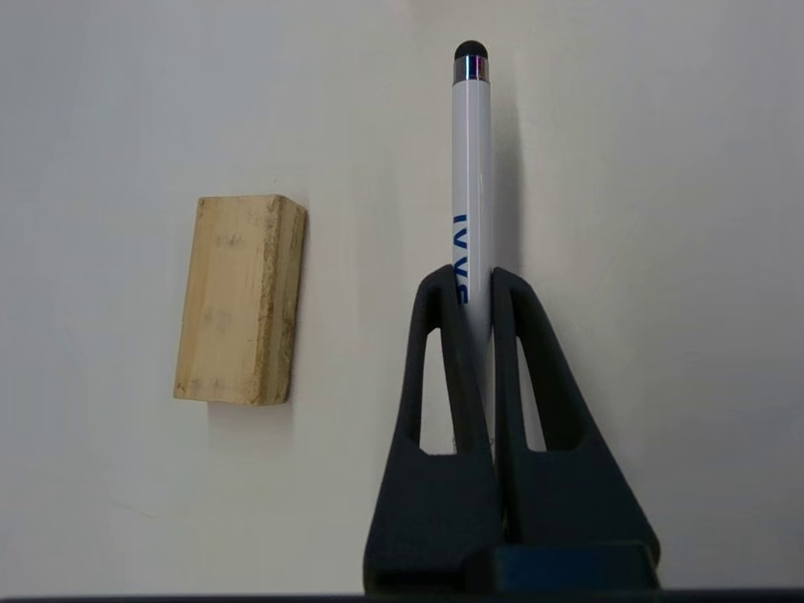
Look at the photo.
Query: Tell me the distance from the camera to the pen. In mm, please.
Result: 118 mm
Query: gripper aperture needed for the small wooden block (mm)?
Result: 31 mm
Query: Any idea how far the pen at (x=472, y=167) is from the small wooden block at (x=240, y=298) (mm)?
Result: 74 mm
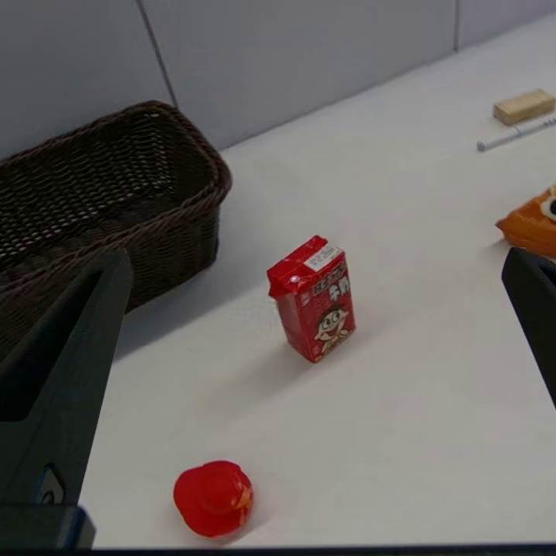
Query: Tell me the distance from the camera to the red carton. In mm, please.
Result: 344 mm
Query: gripper aperture needed for the red carton (mm)?
Result: 55 mm
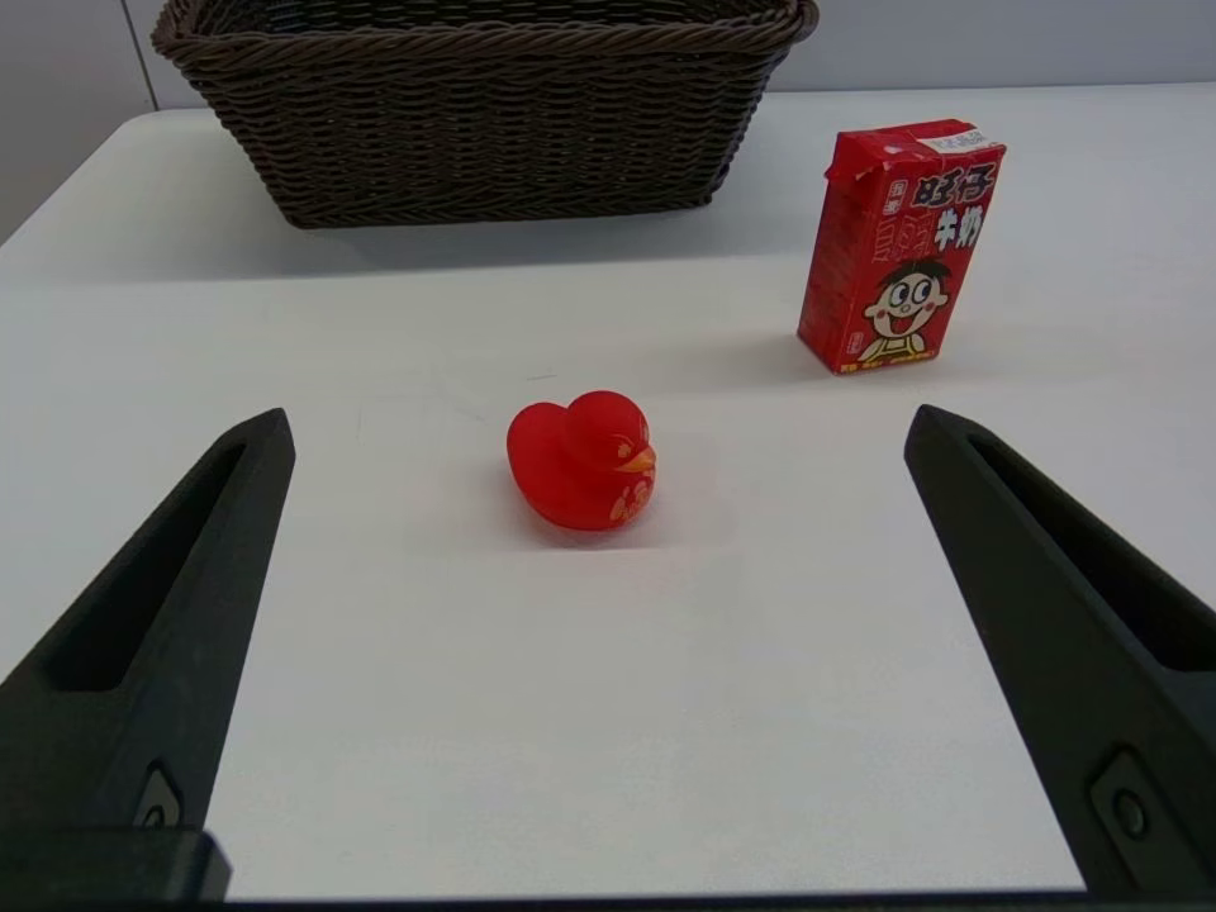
Query: Tell me the distance from the camera to the red toy duck. In mm, please.
Result: 242 mm
Query: gripper aperture needed for the red toy duck (mm)?
Result: 44 mm
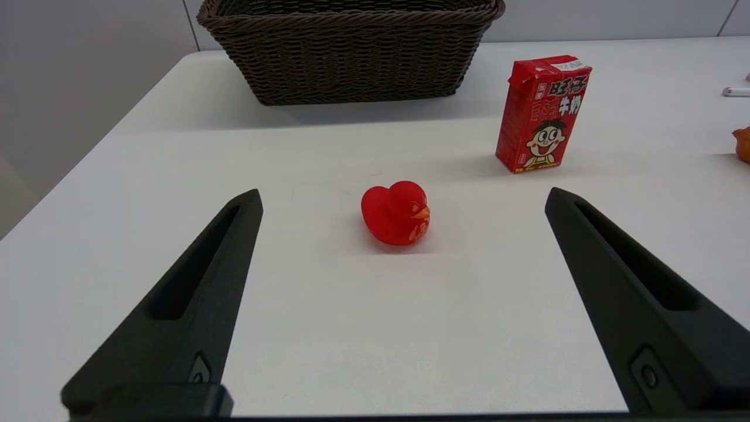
Query: Tell me the distance from the camera to the red toy duck. In mm, please.
Result: 242 mm
